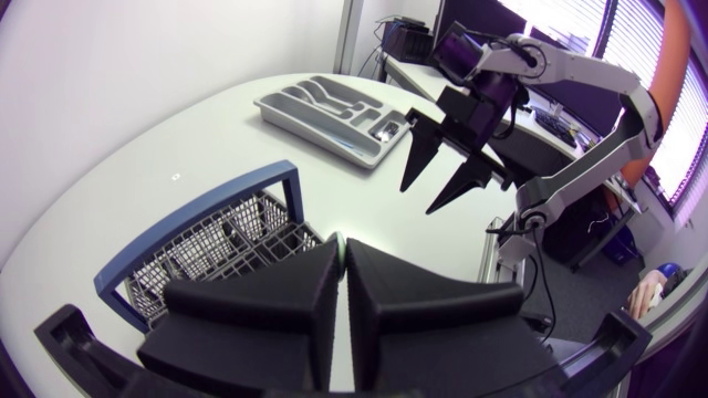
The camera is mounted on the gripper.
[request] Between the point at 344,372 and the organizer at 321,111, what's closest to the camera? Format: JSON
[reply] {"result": "point at 344,372"}
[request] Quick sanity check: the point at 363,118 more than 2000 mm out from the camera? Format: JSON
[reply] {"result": false}
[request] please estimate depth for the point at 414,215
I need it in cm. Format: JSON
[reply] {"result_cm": 47.6}
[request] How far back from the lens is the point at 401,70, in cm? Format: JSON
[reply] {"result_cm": 118.3}
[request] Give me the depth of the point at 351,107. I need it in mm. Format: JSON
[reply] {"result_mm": 704}
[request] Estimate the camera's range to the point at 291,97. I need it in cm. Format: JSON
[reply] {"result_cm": 64.3}
